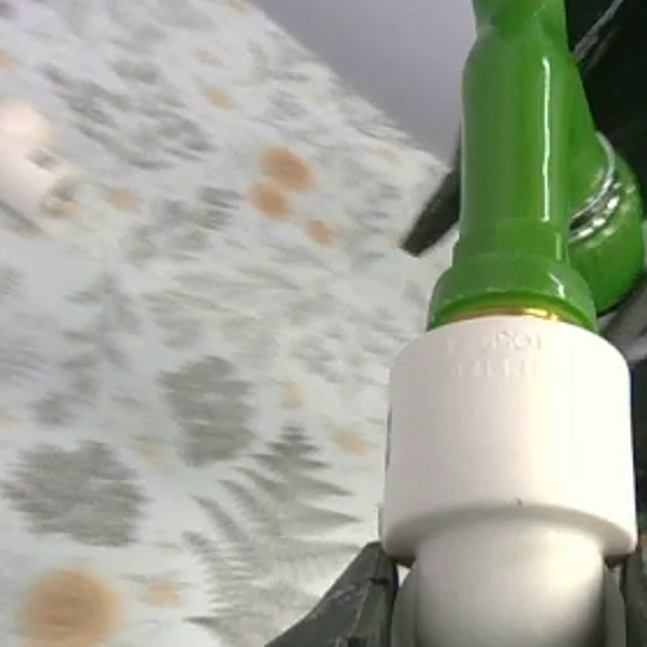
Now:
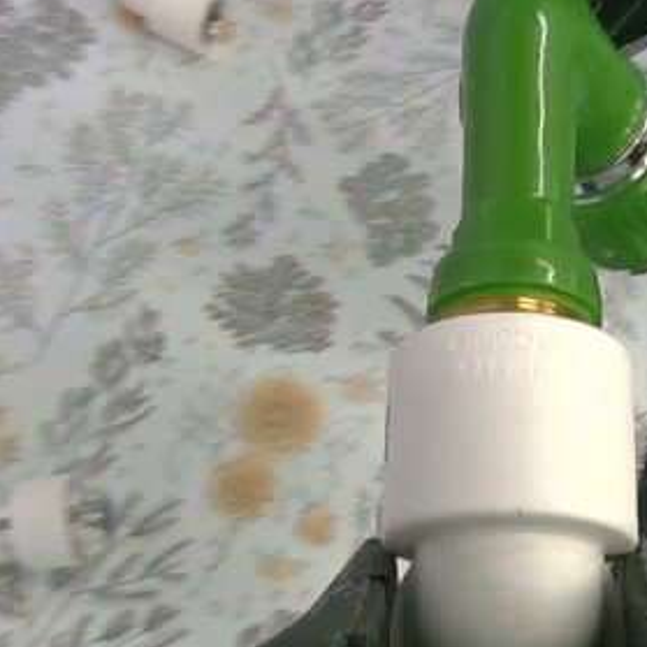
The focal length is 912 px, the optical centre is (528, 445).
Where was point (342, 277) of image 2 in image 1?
[152, 472]
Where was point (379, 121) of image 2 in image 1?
[207, 323]
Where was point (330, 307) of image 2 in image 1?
[136, 501]
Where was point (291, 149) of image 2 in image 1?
[116, 335]
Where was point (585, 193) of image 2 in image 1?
hidden
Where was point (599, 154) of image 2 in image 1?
moved
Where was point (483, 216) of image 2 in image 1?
moved
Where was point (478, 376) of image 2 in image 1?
moved
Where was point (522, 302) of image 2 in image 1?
moved
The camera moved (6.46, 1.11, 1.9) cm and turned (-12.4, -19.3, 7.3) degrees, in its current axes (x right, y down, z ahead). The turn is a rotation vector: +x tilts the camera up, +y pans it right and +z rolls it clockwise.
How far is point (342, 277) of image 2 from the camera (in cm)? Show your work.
In image 1: (152, 472)
Lens distortion: small
With the camera's turn undone = (152, 472) rotated by (12.4, 19.3, -7.3) degrees = (470, 303)
Disparity in x = 470 - 342 = 128 px
Pixels from centre = 470 - 528 = -58 px
Depth = (focal length * move right - pixels from centre * move ahead) / disparity = (912 * 6.46 - (-58) * 1.9) / 128 = (5891.52 - (-110.2)) / 128 = 6001.72 / 128 = 46.9 cm
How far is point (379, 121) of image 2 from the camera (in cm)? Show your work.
In image 1: (207, 323)
Lens distortion: small
With the camera's turn undone = (207, 323) rotated by (12.4, 19.3, -7.3) degrees = (494, 149)
Disparity in x = 494 - 379 = 115 px
Pixels from centre = 494 - 528 = -34 px
Depth = (focal length * move right - pixels from centre * move ahead) / disparity = (912 * 6.46 - (-34) * 1.9) / 115 = (5891.52 - (-64.6)) / 115 = 5956.12 / 115 = 51.8 cm
